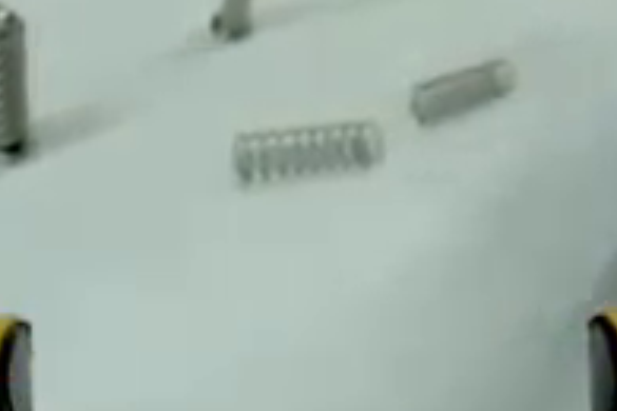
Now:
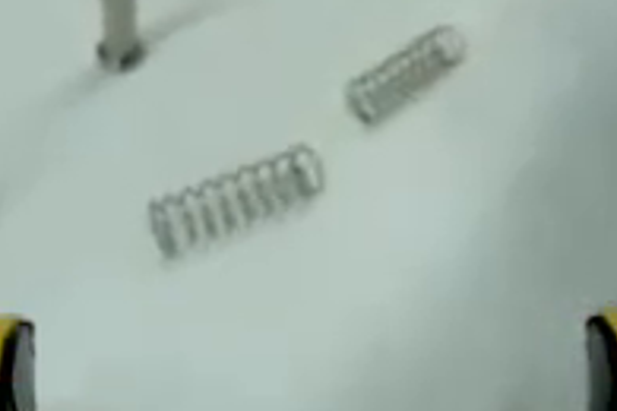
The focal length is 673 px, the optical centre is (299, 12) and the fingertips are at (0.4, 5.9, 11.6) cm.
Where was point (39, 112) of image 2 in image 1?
[154, 57]
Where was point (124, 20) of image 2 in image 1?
out of view
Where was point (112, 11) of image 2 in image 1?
out of view
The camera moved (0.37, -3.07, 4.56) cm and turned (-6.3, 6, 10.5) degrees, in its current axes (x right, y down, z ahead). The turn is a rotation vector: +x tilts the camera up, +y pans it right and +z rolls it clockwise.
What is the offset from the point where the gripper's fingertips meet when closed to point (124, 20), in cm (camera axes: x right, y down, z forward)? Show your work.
In image 1: out of view, so can't triangulate
Estimated depth ≈ 21.1 cm
Right of the camera = (x - centre x) × depth / focal length = (124 - 299) × 21.1 / 673 = -5.5 cm
Down from the camera = (y - centre y) × depth / focal length = (20 - 12) × 21.1 / 673 = 0.3 cm
Offset = (right, down, depth) - fingertips = (-5.5, 0.3, 21.1) - (0.4, 5.9, 11.6) = (-5.9, -5.6, 9.5) cm
Would closing now pinch that exact spot? no
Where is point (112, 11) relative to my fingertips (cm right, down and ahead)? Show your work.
In image 1: out of view, so can't triangulate
Estimated depth ≈ 20.7 cm
Right of the camera ≈ -5.9 cm
Down from the camera ≈ -0.1 cm
Offset = (right, down, depth) - fingertips = (-5.9, -0.1, 20.7) - (0.4, 5.9, 11.6) = (-6.3, -6.0, 9.1) cm
Would closing now pinch that exact spot? no
